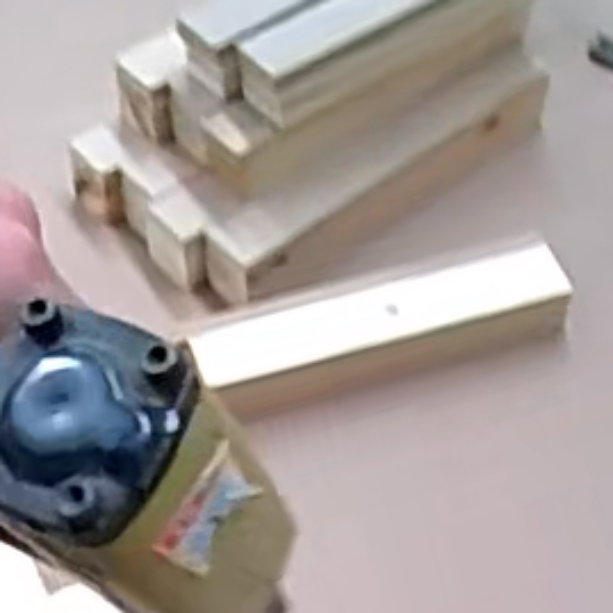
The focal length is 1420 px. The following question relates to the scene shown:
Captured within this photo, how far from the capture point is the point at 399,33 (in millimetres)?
688

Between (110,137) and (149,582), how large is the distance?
45.2 centimetres

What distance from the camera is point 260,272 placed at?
2.288ft

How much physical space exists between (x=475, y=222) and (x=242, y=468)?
43.1 centimetres

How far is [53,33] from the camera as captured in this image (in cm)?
95.3

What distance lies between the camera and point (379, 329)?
0.67 meters

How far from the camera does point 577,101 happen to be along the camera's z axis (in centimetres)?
79.4

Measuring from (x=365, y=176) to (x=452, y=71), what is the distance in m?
0.09

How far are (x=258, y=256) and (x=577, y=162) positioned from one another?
0.20 m

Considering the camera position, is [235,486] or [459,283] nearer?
[235,486]

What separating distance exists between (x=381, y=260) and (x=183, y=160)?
113 mm

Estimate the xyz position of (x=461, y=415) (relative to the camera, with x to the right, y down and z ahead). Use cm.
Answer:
(7.2, 5.0, 66.6)

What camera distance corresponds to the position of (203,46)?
2.228 feet

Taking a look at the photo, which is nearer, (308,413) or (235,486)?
(235,486)

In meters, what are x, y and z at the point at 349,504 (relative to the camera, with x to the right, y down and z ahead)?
(0.019, 0.084, 0.619)

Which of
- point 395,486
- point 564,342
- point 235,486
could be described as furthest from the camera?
point 564,342

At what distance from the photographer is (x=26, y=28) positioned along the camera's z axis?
0.95 meters

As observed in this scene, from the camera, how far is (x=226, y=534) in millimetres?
310

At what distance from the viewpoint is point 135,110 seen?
2.373 ft

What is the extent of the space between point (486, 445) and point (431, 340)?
5.6 cm

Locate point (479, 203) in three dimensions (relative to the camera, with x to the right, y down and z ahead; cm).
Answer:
(9.1, -5.4, 74.4)

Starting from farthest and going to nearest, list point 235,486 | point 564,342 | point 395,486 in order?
point 564,342 → point 395,486 → point 235,486
